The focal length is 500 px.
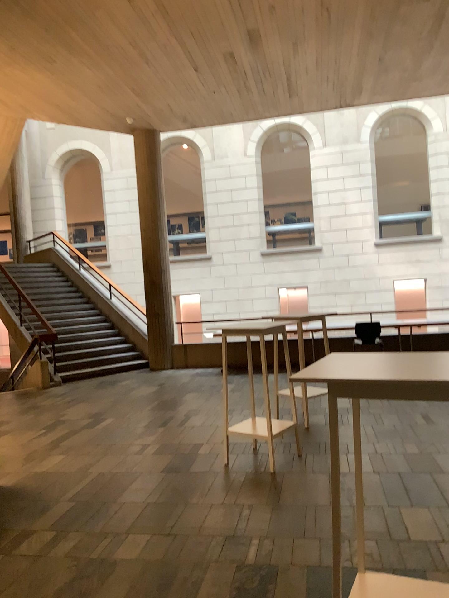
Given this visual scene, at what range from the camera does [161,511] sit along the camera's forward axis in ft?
11.0

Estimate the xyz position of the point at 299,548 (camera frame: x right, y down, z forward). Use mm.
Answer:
(412, 1403, 2779)

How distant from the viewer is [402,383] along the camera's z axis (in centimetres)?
151

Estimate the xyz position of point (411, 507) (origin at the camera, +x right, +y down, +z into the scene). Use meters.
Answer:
(1.19, 1.34, 3.19)

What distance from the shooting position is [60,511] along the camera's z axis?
11.4 ft

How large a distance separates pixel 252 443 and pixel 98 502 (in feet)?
5.11

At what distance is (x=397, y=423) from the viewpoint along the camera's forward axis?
4.96 meters

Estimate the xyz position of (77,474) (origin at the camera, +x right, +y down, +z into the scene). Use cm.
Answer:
(-124, 148, 418)

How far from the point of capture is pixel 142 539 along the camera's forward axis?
2996 mm

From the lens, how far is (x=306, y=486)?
142 inches

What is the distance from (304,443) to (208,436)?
973 mm

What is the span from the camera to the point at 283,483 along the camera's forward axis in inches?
145

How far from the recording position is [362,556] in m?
2.61

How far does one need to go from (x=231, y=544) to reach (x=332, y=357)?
5.15 ft

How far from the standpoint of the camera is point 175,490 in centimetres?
370
